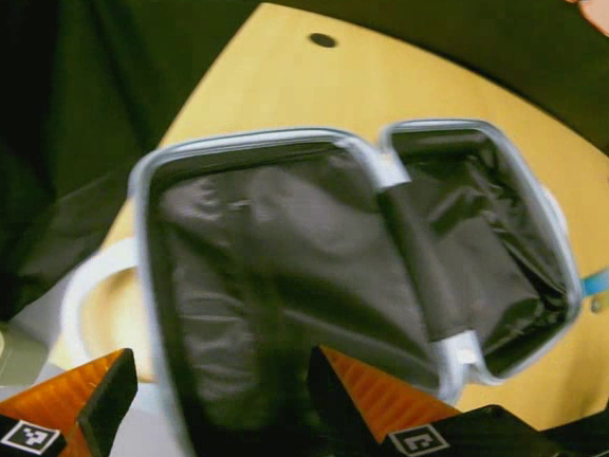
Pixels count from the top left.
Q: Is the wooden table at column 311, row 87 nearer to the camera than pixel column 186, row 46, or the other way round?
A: The wooden table at column 311, row 87.
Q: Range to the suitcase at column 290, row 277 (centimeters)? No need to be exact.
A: 26 cm.
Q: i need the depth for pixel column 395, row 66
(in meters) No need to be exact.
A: 0.53 m.
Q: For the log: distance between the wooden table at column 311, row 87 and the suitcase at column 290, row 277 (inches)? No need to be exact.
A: 13 in.
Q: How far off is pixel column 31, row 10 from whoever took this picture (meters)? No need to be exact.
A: 0.34 m.
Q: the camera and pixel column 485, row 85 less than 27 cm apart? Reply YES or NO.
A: NO.
